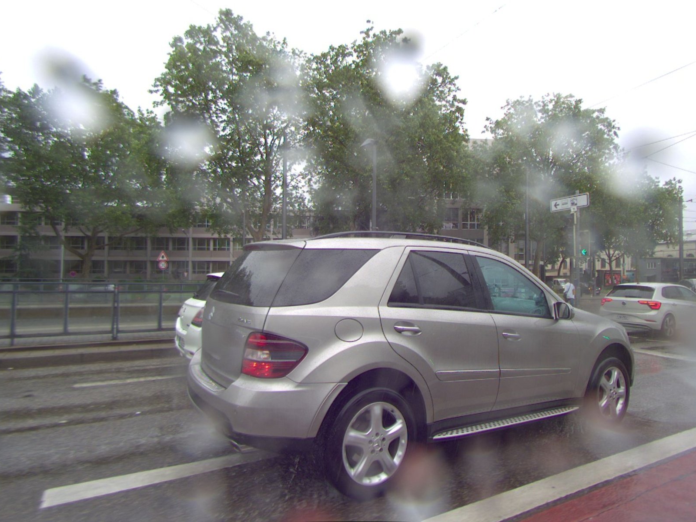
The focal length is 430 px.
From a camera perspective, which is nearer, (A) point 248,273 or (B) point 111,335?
(A) point 248,273

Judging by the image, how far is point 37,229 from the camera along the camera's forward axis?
2202 inches

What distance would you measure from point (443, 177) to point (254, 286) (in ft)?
136

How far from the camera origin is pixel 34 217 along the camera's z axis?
2126 inches

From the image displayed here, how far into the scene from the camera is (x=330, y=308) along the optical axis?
9.20 feet

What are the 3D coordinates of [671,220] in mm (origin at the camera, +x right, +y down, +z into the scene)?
(49940, -6008, 64795)

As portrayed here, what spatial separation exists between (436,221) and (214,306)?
163ft

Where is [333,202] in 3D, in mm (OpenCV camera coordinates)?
(-1787, -6986, 53235)

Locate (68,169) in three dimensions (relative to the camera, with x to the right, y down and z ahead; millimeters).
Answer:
(-27096, -8495, 42423)

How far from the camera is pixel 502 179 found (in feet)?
143

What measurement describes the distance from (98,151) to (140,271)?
794 inches

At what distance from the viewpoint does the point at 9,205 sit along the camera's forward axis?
2274 inches

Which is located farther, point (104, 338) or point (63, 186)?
point (63, 186)

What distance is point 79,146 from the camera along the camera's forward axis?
43221 mm

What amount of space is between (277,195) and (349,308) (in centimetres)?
3616

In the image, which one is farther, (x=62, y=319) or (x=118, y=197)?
(x=118, y=197)

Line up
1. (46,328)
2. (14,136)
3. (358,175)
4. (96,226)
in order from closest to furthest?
(46,328)
(358,175)
(14,136)
(96,226)

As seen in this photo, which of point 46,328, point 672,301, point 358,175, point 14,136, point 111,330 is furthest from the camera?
point 14,136

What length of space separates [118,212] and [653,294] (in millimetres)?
45029

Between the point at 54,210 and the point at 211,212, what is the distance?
26816mm

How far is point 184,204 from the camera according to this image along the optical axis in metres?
37.2

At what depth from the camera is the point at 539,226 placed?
1759 inches

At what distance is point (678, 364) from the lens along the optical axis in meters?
11.5
